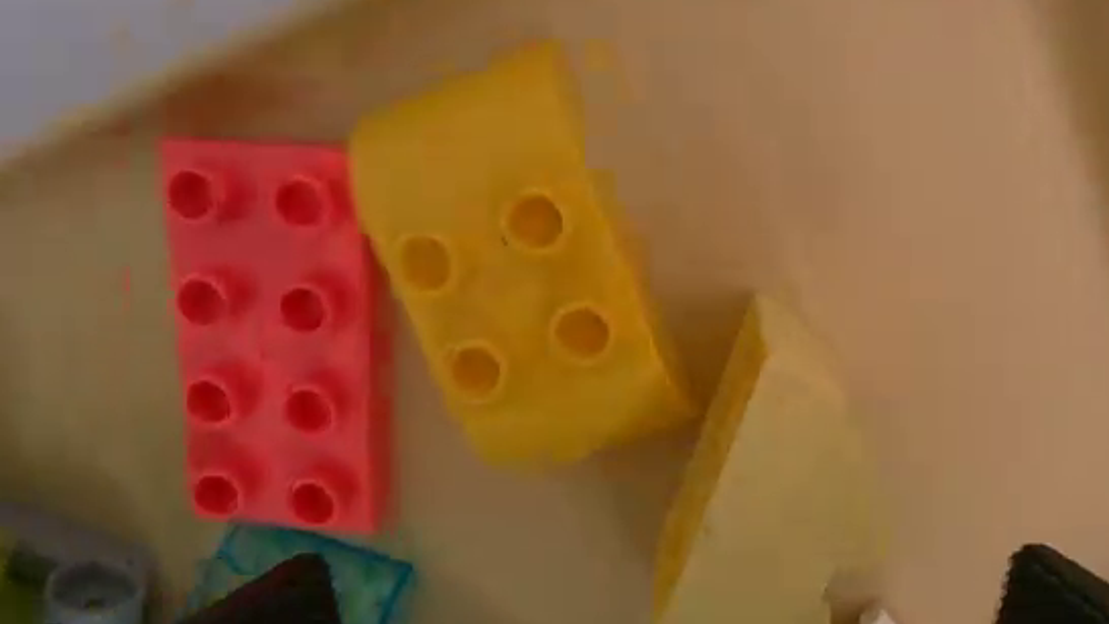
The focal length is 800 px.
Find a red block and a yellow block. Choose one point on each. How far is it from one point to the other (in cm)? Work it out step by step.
Red block: pixel (261, 344), depth: about 12.5 cm
Yellow block: pixel (488, 293), depth: about 11.3 cm
Difference in the image plane: about 3.9 cm
Depth difference = 12.5 - 11.3 = 1.2 cm
Total distance = sqrt(difference in the image plane^2 + depth difference^2) = sqrt(3.9^2 + 1.2^2) = 4.1 cm
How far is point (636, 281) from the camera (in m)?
0.116
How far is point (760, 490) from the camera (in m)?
0.115
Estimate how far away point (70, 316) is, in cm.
13.6
